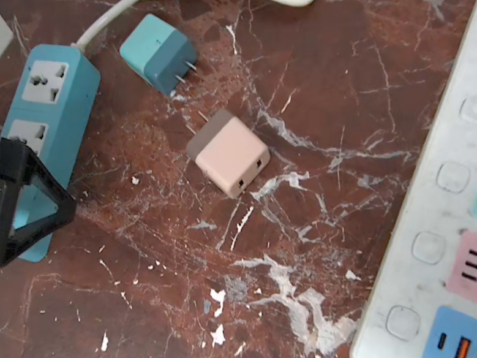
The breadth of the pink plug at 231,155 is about 1.9 inches.
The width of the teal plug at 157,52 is 2.1 inches.
